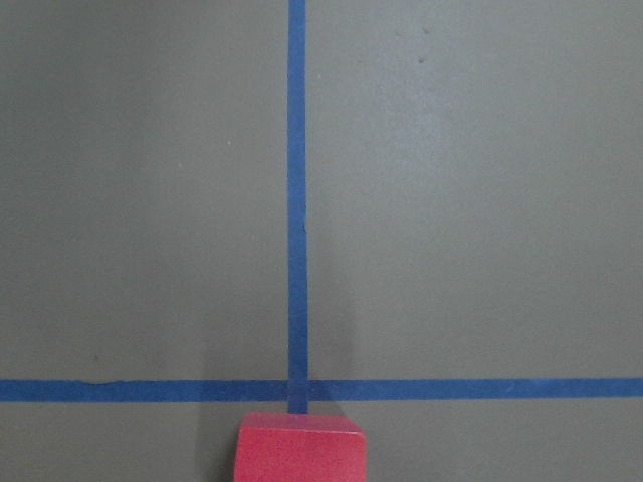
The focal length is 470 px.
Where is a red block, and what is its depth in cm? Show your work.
Pixel: (282, 447)
Opposite edges: (237, 447), (365, 447)
Size in the image = 365 − 237 = 128 px
Physical size ≈ 4.9 cm
Depth = focal length × physical size ÷ size in the image = 470 × 4.9 ÷ 128 = 18.0 cm
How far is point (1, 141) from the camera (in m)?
0.244
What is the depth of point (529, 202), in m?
0.265
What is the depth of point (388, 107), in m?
0.269
